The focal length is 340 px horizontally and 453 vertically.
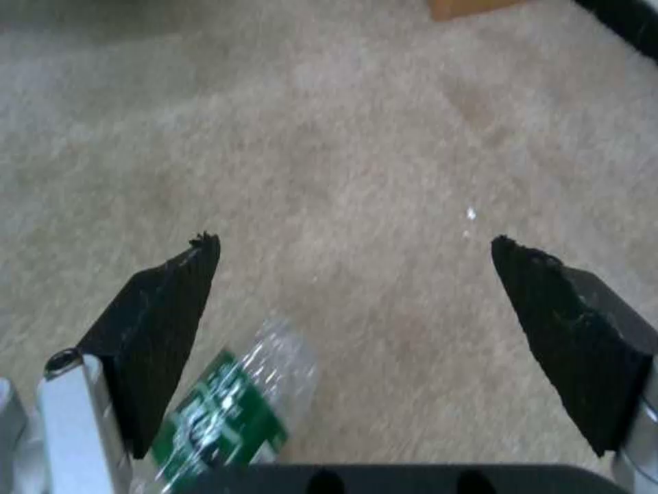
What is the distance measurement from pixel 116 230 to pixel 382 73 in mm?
330

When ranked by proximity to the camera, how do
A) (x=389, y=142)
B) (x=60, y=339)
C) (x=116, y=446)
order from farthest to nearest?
(x=389, y=142), (x=60, y=339), (x=116, y=446)

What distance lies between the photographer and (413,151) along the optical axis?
1.216ft

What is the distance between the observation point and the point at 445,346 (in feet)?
0.89

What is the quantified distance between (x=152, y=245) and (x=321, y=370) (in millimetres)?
159

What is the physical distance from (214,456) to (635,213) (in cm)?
46.9

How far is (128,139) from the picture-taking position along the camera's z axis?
0.32 metres

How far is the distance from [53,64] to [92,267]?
0.702 feet

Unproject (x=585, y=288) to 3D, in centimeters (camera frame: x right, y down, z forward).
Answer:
(6.6, 0.8, 8.6)

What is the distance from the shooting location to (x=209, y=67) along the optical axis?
0.39 metres

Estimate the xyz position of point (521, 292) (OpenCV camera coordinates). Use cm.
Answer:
(6.1, 1.0, 10.6)

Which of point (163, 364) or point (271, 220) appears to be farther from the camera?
point (271, 220)

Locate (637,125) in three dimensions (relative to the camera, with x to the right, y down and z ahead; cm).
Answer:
(42.4, -12.8, 45.5)

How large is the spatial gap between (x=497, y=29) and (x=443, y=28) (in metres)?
0.10

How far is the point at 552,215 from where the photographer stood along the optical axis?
356 mm

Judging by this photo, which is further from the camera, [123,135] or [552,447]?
[123,135]

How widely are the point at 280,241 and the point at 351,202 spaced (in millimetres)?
78

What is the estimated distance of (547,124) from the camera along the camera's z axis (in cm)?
42.9

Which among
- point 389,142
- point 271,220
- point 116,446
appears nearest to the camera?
point 116,446

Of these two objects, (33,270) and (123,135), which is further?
(123,135)

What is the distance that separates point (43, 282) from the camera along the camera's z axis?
9.80 inches

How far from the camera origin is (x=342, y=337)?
26.3 centimetres

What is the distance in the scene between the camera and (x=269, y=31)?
43.7 cm
